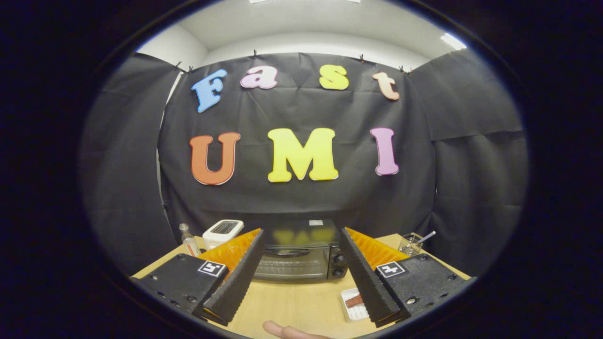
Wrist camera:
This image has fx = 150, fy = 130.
[request] Range to the spot at <356, 246>? In centimeters, please.
[reply] Around 10.3 cm
[request] What's the length of the vector from the spot at <313, 283> to the spot at <330, 155>? In centimeters, please.
[reply] Around 64.5 cm
[request] between the spot at <214, 137> and the spot at <313, 283> which is further from camera
[reply] The spot at <214, 137>
[request] How far apart, point to point, are the spot at <381, 147> and the spot at <356, 246>? In centimeters, please.
[reply] Around 76.5 cm
[request] Checking: how far is the spot at <381, 147> from my camera right now? In centimeters, please.
[reply] Around 73.7 cm
[request] Quick one: depth of the spot at <330, 155>? In centimeters, please.
[reply] Around 75.1 cm
[request] Distance of the spot at <403, 188> relative to the spot at <214, 137>? In centimeters, please.
[reply] Around 111.7 cm
[request] Looking at this photo, what's the depth of the spot at <405, 113>? In centimeters, please.
[reply] Around 74.3 cm
